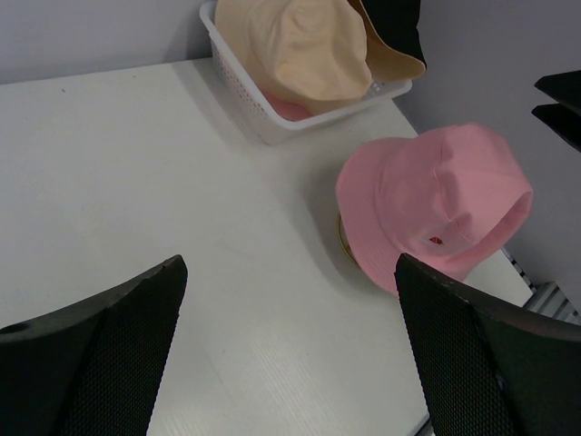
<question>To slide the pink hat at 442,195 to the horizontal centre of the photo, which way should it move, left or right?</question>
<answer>left</answer>
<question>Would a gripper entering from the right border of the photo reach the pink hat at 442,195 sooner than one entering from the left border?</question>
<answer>yes</answer>
